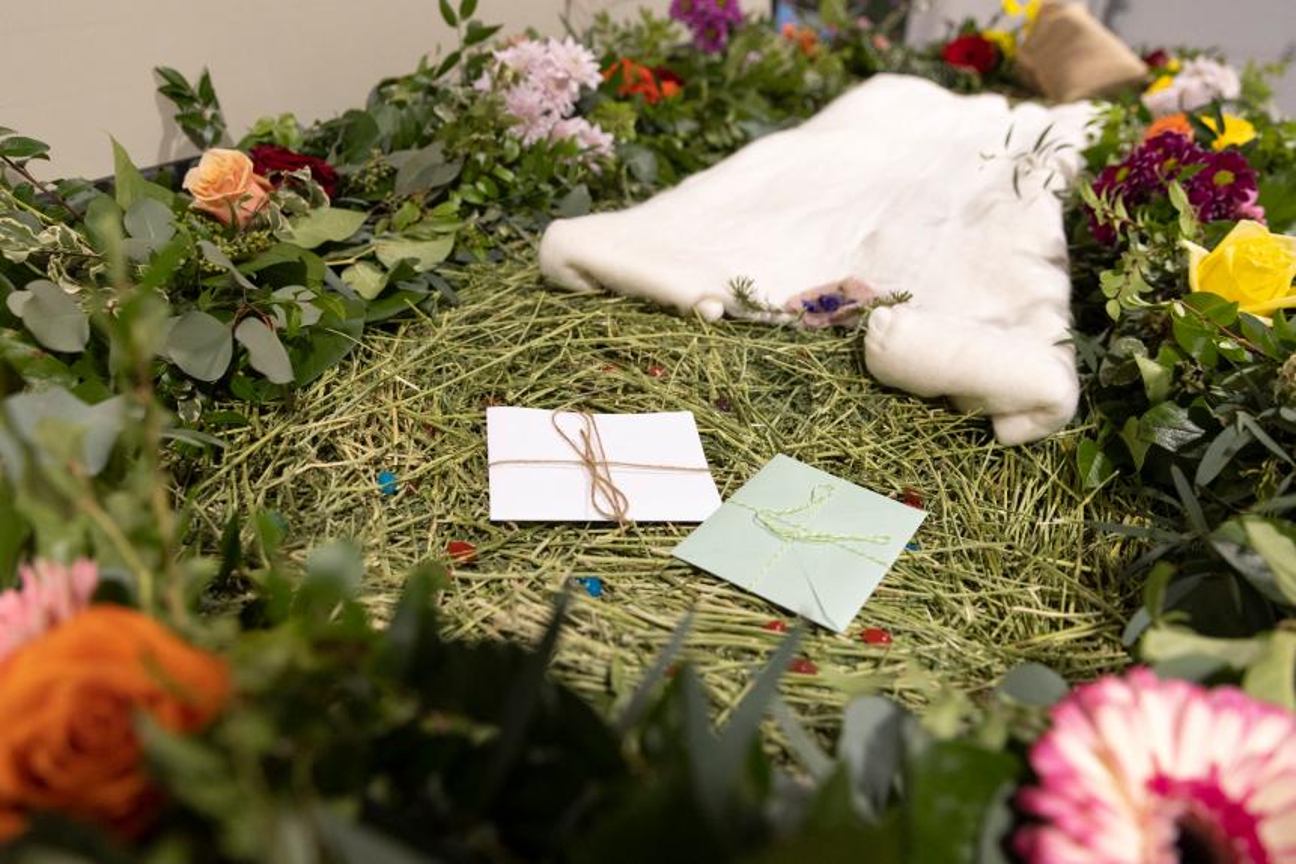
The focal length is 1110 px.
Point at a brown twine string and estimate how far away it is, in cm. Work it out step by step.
Pixel: (598, 467)
Opposite edges: (491, 462), (709, 473)
Size in the image = √((709 - 491)² + (473 - 462)²) = 218 px
Actual size ≈ 16.0 cm
Depth = focal length · actual size / size in the image = 1110 · 16.0 / 218 = 81.5 cm
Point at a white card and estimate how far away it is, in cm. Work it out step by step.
Pixel: (625, 453)
Opposite edges: (489, 459), (709, 471)
Size in the image = √((709 - 489)² + (471 - 459)²) = 220 px
Actual size ≈ 16.3 cm
Depth = focal length · actual size / size in the image = 1110 · 16.3 / 220 = 82.2 cm
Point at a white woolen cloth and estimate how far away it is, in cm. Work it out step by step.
Pixel: (879, 234)
Opposite edges: (554, 225), (1064, 261)
Size in the image = √((1064 - 554)² + (261 - 225)²) = 511 px
Actual size ≈ 47.8 cm
Depth = focal length · actual size / size in the image = 1110 · 47.8 / 511 = 103.8 cm
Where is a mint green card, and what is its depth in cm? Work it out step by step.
Pixel: (804, 542)
Opposite edges: (684, 539), (903, 545)
Size in the image = √((903 - 684)² + (545 - 539)²) = 219 px
Actual size ≈ 15.5 cm
Depth = focal length · actual size / size in the image = 1110 · 15.5 / 219 = 78.6 cm
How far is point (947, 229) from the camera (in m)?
1.062
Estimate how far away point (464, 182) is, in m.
1.061
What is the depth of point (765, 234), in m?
1.044
